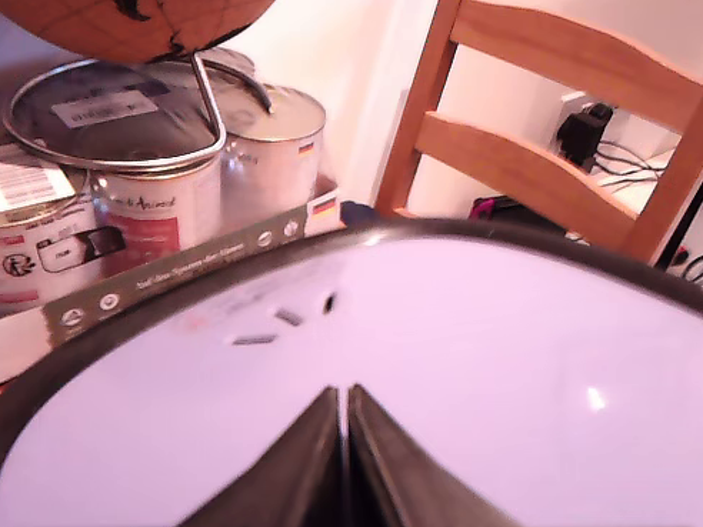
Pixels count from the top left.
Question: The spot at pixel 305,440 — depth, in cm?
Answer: I'd estimate 10.5 cm.

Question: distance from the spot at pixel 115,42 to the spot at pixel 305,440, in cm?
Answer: Approximately 38.8 cm.

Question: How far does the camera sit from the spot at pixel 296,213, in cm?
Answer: That's 58.9 cm.

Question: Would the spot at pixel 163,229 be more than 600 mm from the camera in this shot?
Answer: No.

